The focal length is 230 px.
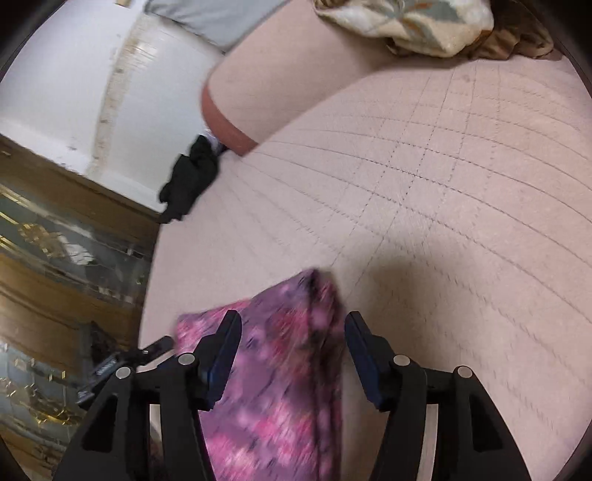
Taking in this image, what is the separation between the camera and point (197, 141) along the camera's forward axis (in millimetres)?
584

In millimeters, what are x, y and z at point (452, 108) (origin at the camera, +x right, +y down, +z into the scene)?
(193, -175, 176)

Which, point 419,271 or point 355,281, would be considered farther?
point 355,281

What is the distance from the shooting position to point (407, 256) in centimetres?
17.7

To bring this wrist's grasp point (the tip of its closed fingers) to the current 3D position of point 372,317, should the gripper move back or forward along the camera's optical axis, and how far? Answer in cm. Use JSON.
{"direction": "forward", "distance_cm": 5.1}

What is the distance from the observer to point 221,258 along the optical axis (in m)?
0.417

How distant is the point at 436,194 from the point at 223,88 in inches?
21.18

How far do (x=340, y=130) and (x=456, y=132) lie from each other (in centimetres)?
18.6

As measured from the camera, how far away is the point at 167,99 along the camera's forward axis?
0.673 m

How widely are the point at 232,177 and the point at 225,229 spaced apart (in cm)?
16.9

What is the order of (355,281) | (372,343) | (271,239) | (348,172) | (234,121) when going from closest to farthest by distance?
(372,343) → (355,281) → (348,172) → (271,239) → (234,121)

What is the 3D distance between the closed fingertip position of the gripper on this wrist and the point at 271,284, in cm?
16.1

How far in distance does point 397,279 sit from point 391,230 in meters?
0.047

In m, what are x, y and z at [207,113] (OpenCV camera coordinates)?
(-0.226, -0.386, 0.499)

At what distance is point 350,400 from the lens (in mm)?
161

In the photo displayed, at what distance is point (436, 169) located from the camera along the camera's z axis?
0.585 ft

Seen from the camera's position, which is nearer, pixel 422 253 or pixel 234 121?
pixel 422 253

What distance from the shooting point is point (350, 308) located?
0.199m

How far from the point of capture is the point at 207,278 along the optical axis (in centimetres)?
42.9

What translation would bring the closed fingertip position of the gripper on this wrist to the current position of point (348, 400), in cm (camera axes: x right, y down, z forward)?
(4.9, 8.9, 3.3)

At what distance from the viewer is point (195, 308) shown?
0.427 metres

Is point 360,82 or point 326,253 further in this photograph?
point 360,82

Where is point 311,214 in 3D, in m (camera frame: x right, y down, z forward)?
(0.026, -0.052, 0.283)

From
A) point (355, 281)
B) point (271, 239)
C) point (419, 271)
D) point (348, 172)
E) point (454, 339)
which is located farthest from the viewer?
point (271, 239)

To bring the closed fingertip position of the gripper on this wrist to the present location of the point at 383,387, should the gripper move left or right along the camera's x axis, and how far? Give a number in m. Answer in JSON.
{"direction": "right", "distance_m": 0.031}

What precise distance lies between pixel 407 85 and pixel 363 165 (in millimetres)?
176

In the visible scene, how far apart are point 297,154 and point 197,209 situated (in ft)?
1.242
